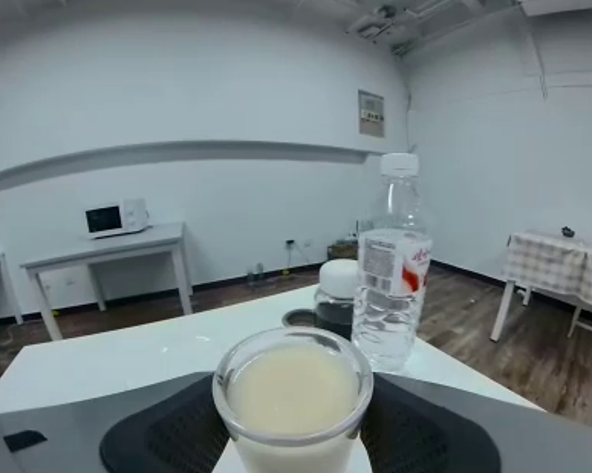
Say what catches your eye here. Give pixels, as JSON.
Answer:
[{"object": "water bottle", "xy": [393, 260]}, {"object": "cup", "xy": [294, 429]}]

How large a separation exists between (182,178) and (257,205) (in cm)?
77.6

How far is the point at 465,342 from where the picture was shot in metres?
1.236

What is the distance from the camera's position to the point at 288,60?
6.982 feet

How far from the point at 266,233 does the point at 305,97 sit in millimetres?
1504

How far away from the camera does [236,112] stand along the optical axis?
2.025 m

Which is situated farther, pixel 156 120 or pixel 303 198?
pixel 303 198

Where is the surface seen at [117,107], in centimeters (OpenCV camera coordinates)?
(-151.0, -113.5, 157.5)

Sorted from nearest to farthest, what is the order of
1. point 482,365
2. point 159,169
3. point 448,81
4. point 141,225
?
point 482,365, point 141,225, point 159,169, point 448,81

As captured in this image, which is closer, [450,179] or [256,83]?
[256,83]

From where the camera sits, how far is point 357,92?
99.56 inches

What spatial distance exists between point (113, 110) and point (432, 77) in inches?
137.55

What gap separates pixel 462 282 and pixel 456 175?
123.8 centimetres

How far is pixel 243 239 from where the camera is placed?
2.356m

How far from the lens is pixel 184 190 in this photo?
2.029 metres

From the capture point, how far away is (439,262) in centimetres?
267.1

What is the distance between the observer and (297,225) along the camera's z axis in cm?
259.5

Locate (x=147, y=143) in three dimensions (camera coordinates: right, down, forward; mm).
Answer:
(-1267, -829, 1748)
